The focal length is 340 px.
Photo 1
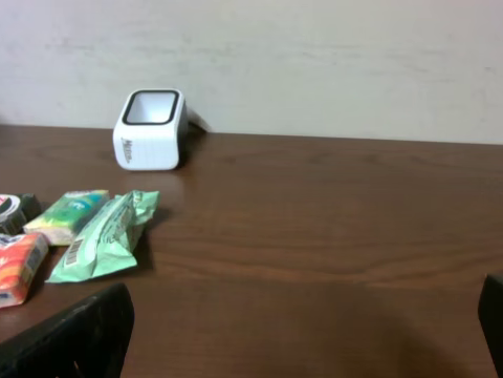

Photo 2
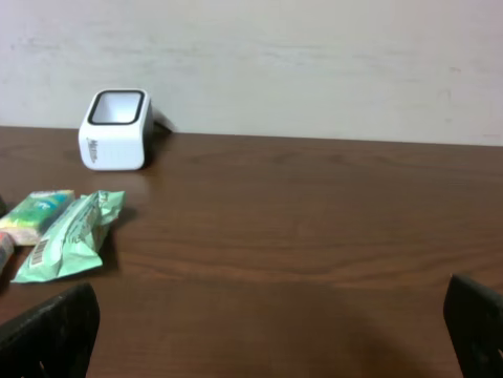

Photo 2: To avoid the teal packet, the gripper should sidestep right.
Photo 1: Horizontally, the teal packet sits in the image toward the left.
